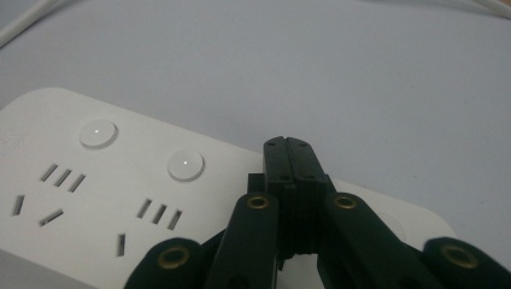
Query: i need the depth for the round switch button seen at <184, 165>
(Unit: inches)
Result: 4.3 inches
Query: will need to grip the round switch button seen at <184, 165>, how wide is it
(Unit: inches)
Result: 0.6 inches
